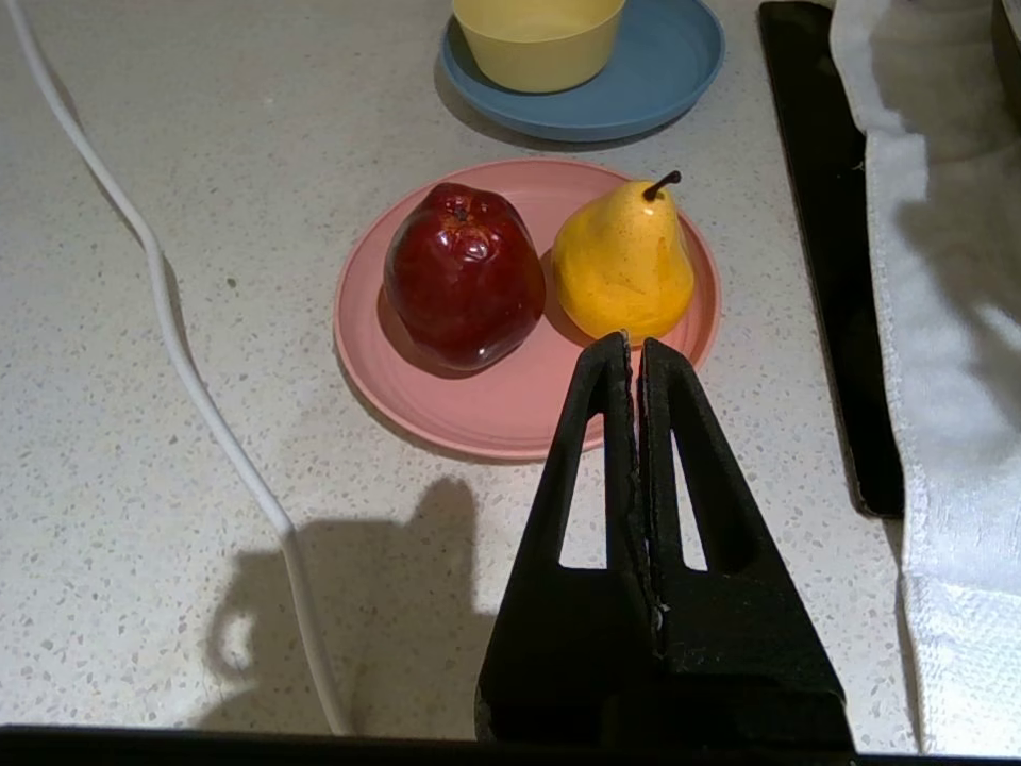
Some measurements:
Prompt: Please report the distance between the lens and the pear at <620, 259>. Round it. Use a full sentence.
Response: Relative to the camera, the pear at <620, 259> sits at a depth of 32 centimetres.

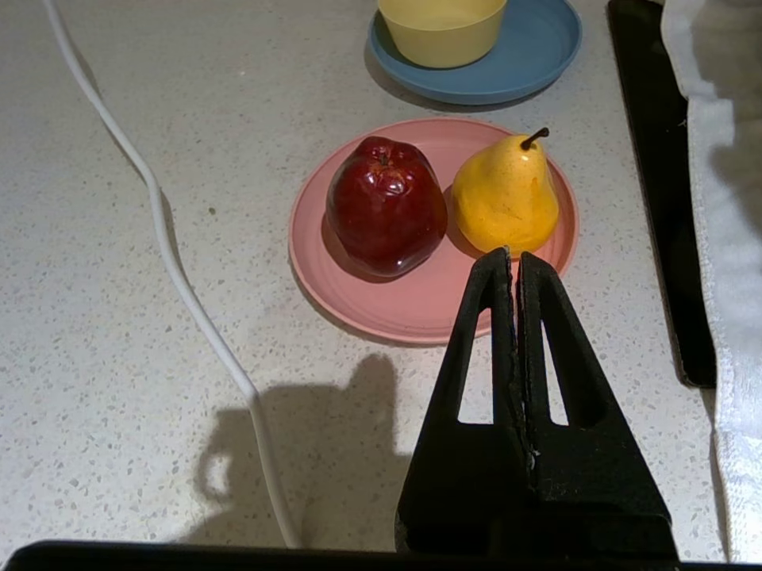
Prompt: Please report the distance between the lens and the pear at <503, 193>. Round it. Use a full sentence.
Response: Relative to the camera, the pear at <503, 193> sits at a depth of 32 centimetres.

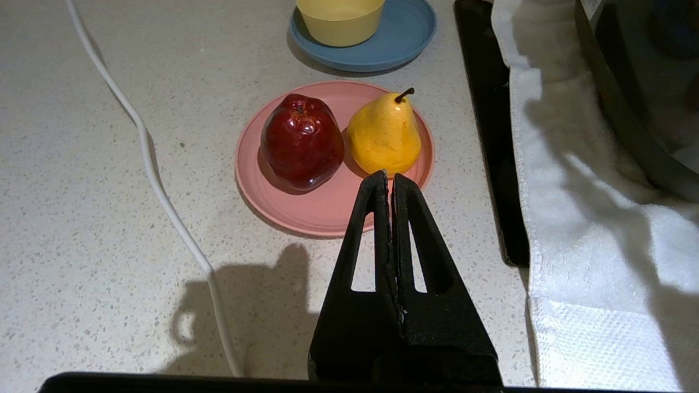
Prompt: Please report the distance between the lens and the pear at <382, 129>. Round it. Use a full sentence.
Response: Relative to the camera, the pear at <382, 129> sits at a depth of 32 centimetres.

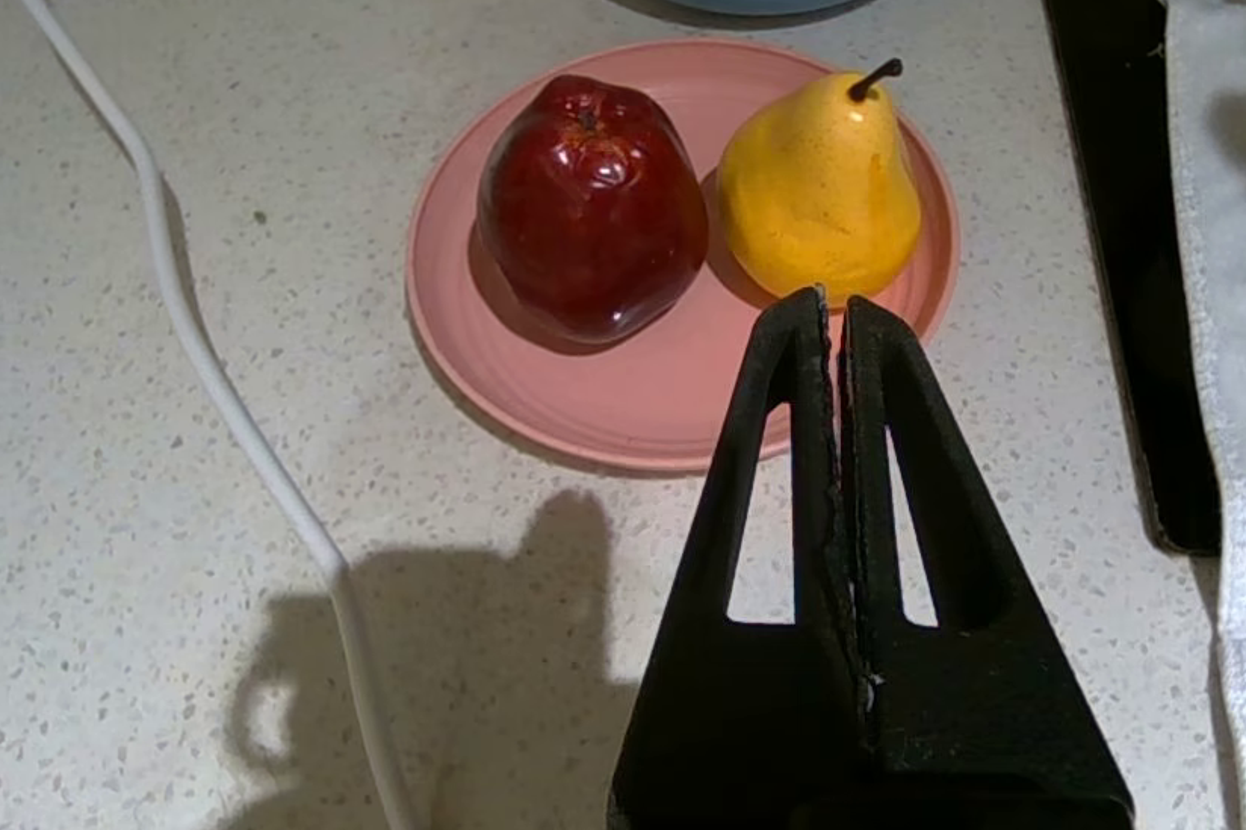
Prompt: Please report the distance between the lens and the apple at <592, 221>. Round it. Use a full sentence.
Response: Relative to the camera, the apple at <592, 221> sits at a depth of 30 centimetres.

